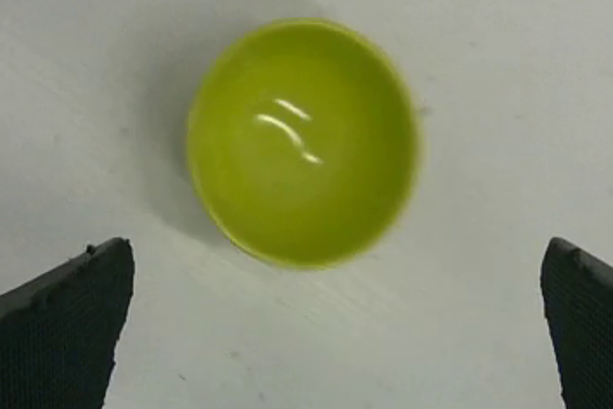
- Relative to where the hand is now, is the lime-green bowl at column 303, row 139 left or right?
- Hmm, left.
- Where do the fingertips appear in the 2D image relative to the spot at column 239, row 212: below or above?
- The fingertips appear below the spot at column 239, row 212 in the 2D image.
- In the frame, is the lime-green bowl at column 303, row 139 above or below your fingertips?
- In the frame, the lime-green bowl at column 303, row 139 is above the fingertips.
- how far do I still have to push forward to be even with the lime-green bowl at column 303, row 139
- Something like 161 millimeters.
